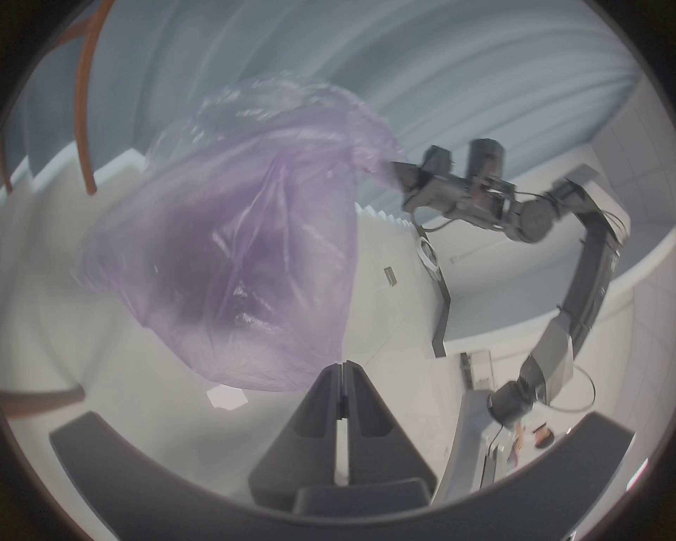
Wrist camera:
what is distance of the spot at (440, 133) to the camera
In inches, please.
21.0in
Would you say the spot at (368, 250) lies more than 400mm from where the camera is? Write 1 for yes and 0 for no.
1
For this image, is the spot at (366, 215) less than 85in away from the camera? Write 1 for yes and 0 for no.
1
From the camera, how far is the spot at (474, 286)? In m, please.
1.863m
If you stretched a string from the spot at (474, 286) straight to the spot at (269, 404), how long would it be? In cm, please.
235.4cm
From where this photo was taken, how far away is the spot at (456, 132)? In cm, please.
53.8cm
